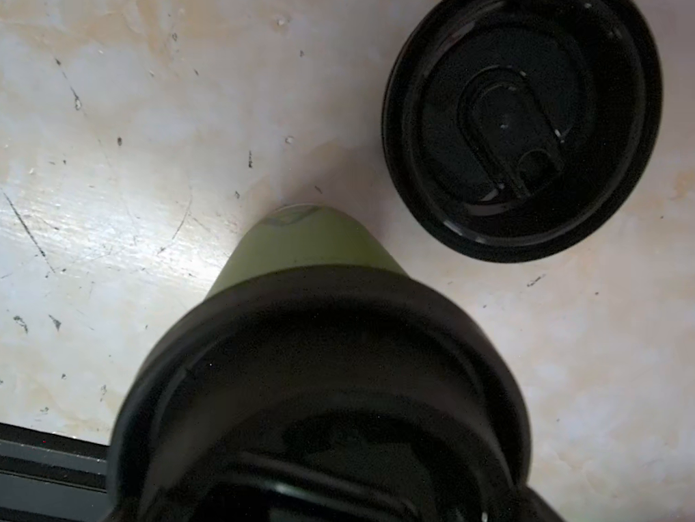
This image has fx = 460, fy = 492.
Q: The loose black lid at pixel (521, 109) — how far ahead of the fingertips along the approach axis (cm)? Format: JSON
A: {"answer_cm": 11.1}
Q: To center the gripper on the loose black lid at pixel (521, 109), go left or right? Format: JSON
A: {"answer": "right"}
